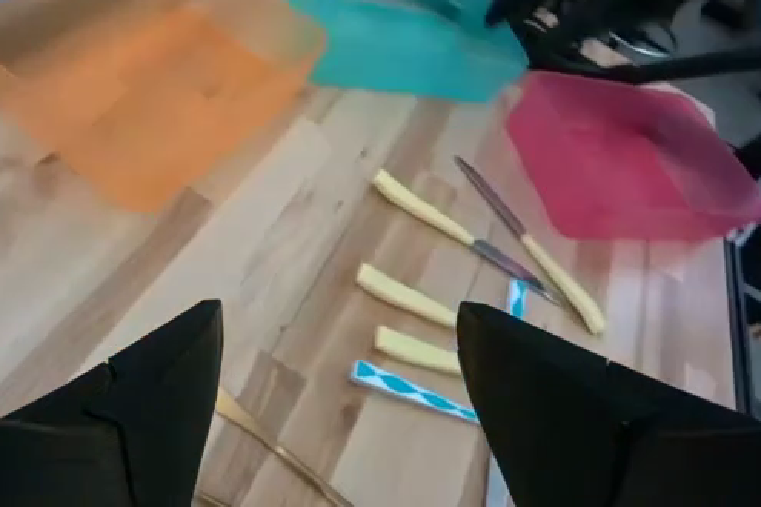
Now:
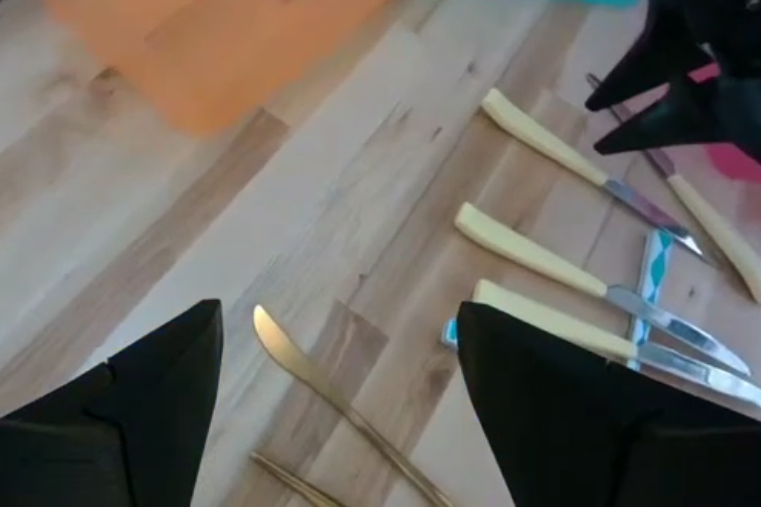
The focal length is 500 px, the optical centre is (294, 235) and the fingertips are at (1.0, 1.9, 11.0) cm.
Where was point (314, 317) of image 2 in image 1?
[242, 365]
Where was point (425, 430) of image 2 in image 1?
[340, 459]
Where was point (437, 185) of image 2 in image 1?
[340, 249]
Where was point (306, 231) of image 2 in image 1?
[233, 291]
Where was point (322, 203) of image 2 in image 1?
[244, 268]
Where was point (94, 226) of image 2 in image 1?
[40, 294]
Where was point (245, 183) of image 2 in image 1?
[176, 253]
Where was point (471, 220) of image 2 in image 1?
[369, 277]
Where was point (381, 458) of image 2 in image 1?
[305, 485]
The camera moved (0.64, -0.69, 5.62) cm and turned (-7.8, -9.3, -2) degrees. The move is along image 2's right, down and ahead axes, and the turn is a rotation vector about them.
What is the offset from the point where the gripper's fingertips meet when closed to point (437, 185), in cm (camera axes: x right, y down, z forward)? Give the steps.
Same point in image 1: (340, 249)
Lens distortion: small
With the camera's turn undone = (340, 249) rotated by (7.8, 9.3, 2) degrees = (425, 183)
Disparity in x = 425 - 437 = -12 px
Pixels from centre = 425 - 294 = 131 px
Depth = (focal length * move right - pixels from centre * move ahead) / disparity = (500 * 0.64 - 131 * 5.62) / (-12) = (320 - 736.22) / (-12) = -416.22 / (-12) = 34.7 cm
Right of the camera = (x - centre x) * depth / focal length = (437 - 294) * 34.7 / 500 = 9.9 cm
Down from the camera = (y - centre y) * depth / focal length = (185 - 235) * 34.7 / 500 = -3.5 cm
From the fingertips = (right, down, depth) - fingertips = (9.9, -3.5, 34.7) - (1.0, 1.9, 11.0) = (8.9, -5.4, 23.7) cm
Would closing now pinch that exact spot? no
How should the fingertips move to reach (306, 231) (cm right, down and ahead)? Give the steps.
Same point in image 1: (233, 291)
Lens distortion: small
With the camera's turn undone = (233, 291) rotated by (7.8, 9.3, 2) degrees = (314, 222)
Disparity in y = 222 - 231 = -9 px, too small to triangulate
Estimated depth ≈ 32.2 cm
Right of the camera = (x - centre x) * depth / focal length = (306 - 294) * 32.2 / 500 = 0.8 cm
Down from the camera = (y - centre y) * depth / focal length = (231 - 235) * 32.2 / 500 = -0.3 cm
From the fingertips = (right, down, depth) - fingertips = (0.8, -0.3, 32.2) - (1.0, 1.9, 11.0) = (-0.2, -2.2, 21.2) cm
Would closing now pinch that exact spot? no
